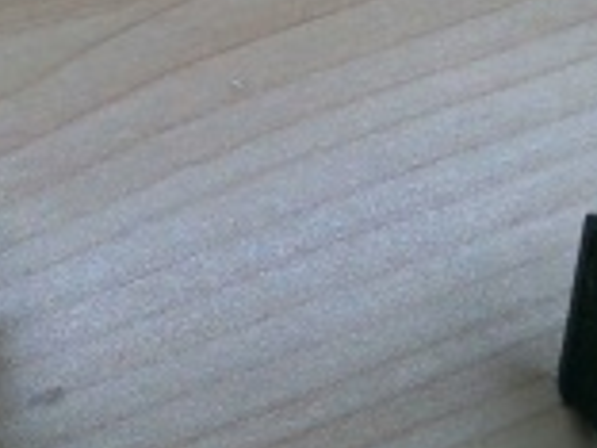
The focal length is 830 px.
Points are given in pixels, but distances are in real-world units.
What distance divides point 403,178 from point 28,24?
0.063m

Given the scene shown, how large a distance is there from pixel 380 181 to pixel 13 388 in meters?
0.059

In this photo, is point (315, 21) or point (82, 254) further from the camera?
point (315, 21)

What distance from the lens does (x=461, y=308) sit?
0.118m

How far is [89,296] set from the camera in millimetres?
111

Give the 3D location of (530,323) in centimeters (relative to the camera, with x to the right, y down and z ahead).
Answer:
(3.1, 1.3, 11.8)

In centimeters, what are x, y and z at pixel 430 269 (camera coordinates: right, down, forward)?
(1.8, 0.6, 12.0)

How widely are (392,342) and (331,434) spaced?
0.015 meters

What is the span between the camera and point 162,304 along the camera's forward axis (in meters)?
0.112

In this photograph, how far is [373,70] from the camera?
0.436ft

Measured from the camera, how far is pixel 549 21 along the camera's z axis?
142 millimetres

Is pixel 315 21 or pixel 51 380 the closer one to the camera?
pixel 51 380

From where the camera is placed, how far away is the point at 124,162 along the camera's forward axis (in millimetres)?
120

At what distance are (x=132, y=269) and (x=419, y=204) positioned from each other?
0.042m

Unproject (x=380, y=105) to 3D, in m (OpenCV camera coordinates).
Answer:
(0.012, -0.018, 0.130)

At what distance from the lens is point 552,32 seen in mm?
141

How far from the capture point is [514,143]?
13.0 cm

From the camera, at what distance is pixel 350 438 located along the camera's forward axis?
0.108 metres

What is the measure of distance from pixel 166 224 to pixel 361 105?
36mm

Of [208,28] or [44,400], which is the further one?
[208,28]

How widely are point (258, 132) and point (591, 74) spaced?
5.4 cm
